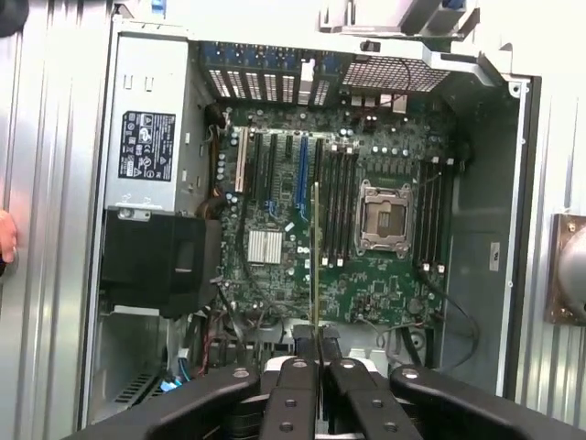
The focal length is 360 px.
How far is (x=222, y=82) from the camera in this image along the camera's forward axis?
16.99 inches

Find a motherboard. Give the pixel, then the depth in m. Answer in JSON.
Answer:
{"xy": [274, 247], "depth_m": 0.484}

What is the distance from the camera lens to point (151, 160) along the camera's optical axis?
342 mm

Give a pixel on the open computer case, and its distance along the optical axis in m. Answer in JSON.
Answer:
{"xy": [513, 229], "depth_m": 0.346}

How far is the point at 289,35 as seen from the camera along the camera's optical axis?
0.339 m

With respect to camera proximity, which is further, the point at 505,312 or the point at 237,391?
the point at 505,312

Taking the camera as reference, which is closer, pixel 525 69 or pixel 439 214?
pixel 525 69

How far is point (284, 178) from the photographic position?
0.491m

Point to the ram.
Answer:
(317, 257)

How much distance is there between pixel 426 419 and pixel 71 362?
1.774ft

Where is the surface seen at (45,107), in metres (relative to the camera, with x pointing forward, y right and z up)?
(0.500, -0.347, 0.164)

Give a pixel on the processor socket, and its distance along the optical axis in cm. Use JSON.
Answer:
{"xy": [385, 217], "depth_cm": 49.1}

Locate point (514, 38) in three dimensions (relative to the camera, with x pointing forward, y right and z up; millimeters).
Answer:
(353, 220, 185)

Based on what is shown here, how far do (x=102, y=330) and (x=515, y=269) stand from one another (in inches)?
16.18

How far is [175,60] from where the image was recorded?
34.2 centimetres

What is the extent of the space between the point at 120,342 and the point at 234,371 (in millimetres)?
360

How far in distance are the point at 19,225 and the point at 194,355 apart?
0.995ft

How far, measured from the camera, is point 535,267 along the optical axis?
517mm

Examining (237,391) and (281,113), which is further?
(281,113)

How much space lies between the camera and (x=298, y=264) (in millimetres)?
491

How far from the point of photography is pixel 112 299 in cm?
34.6
